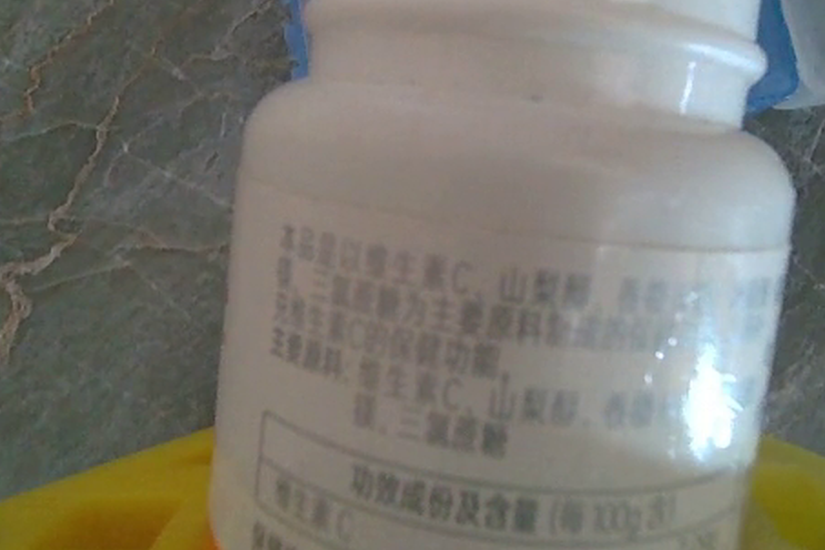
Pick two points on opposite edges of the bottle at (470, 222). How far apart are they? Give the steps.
Real size ≈ 4.6 cm
Edge pixels: (238, 201), (786, 251)
Apparent size = sqrt((786 - 238)^2 + (251 - 201)^2) = 550 px
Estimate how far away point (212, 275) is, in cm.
12.7
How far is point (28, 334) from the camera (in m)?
0.122
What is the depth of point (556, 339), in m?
0.050
